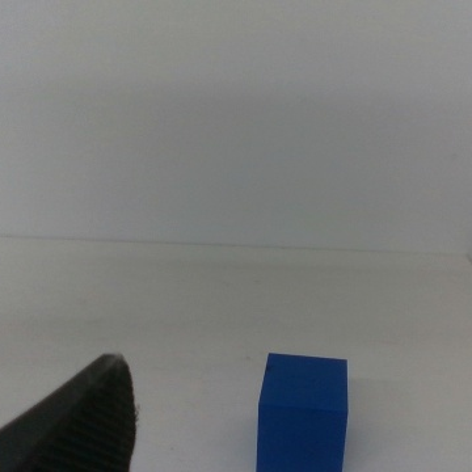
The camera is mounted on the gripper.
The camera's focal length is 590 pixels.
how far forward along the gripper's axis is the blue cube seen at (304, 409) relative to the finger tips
The blue cube seen at (304, 409): 17.2 centimetres.

